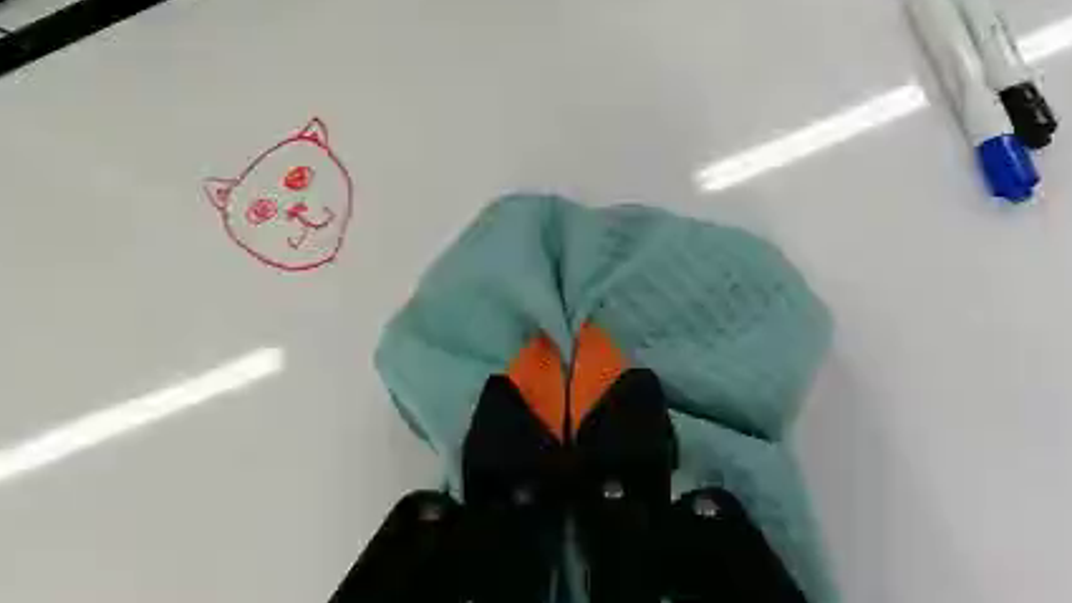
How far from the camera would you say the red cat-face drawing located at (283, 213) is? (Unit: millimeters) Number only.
329
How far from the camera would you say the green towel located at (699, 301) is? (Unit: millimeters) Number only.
187
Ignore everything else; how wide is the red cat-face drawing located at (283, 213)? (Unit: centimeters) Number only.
7.1
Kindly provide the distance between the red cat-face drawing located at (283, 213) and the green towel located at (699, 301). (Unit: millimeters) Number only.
244
